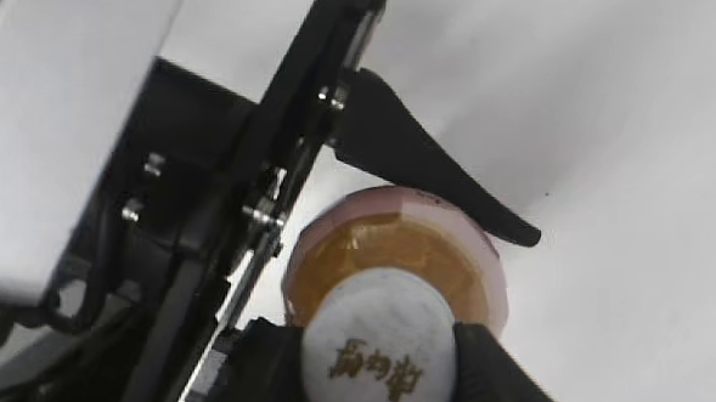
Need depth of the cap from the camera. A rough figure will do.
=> Close to 4 inches.
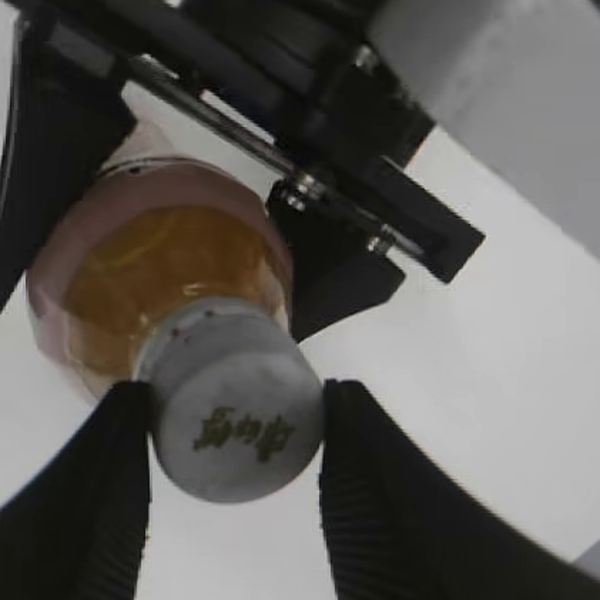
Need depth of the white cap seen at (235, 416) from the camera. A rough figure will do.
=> Close to 4 inches.
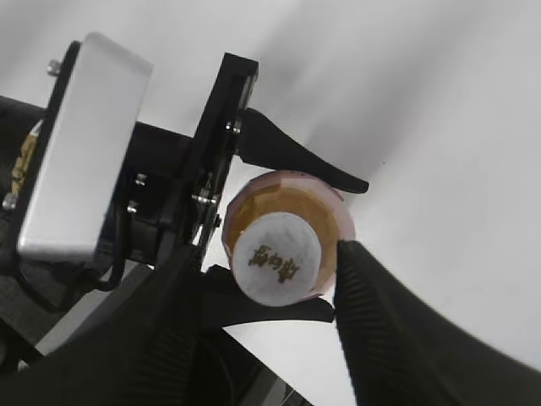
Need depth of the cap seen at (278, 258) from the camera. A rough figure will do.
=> Close to 5 inches.
